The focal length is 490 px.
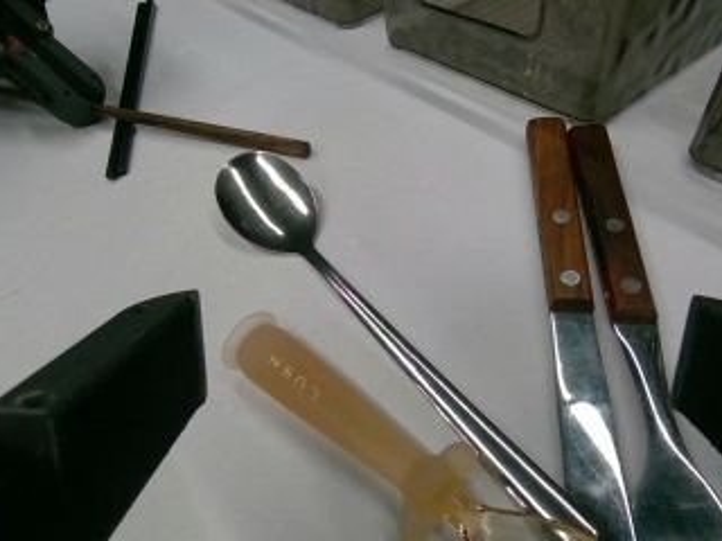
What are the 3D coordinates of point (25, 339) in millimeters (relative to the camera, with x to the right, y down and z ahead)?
(-124, 26, 189)

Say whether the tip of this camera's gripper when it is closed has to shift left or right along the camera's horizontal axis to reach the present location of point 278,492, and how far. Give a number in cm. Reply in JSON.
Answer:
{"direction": "left", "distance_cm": 3.7}

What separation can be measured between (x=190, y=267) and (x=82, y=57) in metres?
0.27

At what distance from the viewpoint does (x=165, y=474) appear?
14.3 centimetres

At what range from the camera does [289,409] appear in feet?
0.45

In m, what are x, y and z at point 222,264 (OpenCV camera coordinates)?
(-0.054, -0.002, 0.196)

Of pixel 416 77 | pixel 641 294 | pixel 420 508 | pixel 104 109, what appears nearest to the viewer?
pixel 420 508

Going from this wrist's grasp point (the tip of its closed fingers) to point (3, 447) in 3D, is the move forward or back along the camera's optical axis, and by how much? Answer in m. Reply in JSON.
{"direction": "back", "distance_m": 0.059}

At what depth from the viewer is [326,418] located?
130 millimetres

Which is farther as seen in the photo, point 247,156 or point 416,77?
point 416,77

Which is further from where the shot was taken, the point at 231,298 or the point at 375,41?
the point at 375,41

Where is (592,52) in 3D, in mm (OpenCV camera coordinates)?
(92, -87, 189)

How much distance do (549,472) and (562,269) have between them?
0.06 m

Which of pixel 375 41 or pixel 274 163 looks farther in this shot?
pixel 375 41

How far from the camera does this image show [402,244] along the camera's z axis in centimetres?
18.5

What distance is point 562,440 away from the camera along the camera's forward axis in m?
0.12

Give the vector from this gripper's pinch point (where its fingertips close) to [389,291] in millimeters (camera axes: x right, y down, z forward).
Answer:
(-5, 1, 60)

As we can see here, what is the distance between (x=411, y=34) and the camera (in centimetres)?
27.2

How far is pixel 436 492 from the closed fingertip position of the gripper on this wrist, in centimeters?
4.6

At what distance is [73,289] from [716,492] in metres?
0.22

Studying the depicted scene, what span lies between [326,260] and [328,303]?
0.02 meters

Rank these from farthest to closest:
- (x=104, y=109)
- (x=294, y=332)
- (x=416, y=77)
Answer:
(x=104, y=109), (x=416, y=77), (x=294, y=332)

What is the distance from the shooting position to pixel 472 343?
15.2cm

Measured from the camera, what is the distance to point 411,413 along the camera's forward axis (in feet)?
0.46

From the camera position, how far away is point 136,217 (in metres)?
0.23

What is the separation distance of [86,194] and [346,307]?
157 millimetres

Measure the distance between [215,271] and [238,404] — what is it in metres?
0.06
